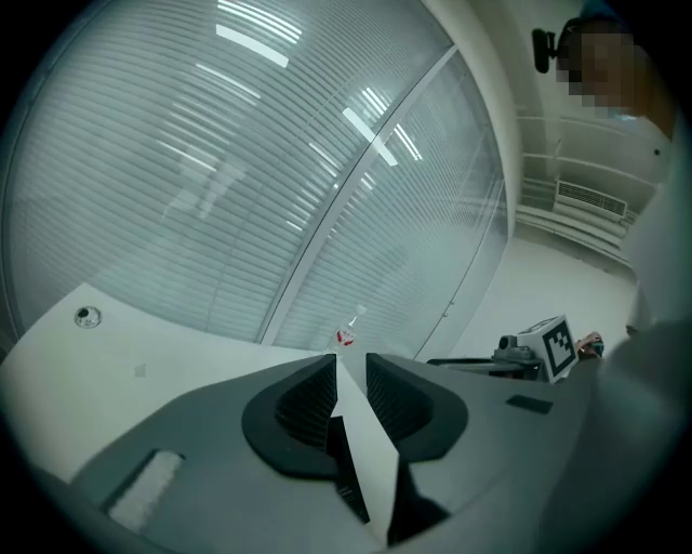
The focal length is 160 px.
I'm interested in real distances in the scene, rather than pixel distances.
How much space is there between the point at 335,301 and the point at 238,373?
13.84 inches

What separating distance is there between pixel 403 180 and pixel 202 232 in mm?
603

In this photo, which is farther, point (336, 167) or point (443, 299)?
point (443, 299)

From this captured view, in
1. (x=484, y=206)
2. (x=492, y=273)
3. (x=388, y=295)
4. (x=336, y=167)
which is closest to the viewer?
(x=336, y=167)

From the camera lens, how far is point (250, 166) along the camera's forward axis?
0.286 metres

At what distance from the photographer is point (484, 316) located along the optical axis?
159.4cm

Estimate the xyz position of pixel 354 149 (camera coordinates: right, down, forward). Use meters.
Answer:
(0.018, -0.345, 0.381)

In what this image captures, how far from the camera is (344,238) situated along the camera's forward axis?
18.75 inches

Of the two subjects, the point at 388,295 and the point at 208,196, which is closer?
the point at 208,196

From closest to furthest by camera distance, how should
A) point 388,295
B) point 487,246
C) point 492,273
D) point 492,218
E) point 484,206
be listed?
point 388,295 < point 484,206 < point 492,218 < point 487,246 < point 492,273

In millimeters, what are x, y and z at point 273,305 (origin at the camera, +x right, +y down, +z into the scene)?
(-203, 81, 421)

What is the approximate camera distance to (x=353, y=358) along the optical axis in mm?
716

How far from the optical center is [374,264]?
57.3 cm

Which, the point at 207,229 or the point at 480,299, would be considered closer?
the point at 207,229

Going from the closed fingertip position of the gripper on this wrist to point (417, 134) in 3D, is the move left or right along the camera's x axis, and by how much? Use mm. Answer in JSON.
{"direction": "right", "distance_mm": 246}

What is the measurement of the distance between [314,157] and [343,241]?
0.242 meters

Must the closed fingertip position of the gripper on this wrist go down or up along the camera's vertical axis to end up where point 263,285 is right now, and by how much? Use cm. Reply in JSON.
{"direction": "up", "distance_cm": 2.9}

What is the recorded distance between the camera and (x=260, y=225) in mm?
348

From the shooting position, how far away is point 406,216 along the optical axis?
56.6 cm

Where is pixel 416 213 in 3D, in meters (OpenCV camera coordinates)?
(0.271, -0.244, 0.587)

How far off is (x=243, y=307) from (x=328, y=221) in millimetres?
321

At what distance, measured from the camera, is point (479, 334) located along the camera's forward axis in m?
1.548

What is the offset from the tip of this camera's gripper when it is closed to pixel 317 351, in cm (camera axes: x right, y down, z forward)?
(-12.2, 23.2, 47.1)

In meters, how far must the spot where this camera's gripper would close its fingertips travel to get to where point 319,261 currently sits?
0.377

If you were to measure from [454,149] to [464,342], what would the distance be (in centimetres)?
194.4

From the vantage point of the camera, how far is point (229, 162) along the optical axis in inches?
10.27

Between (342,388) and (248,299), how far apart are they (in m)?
0.370
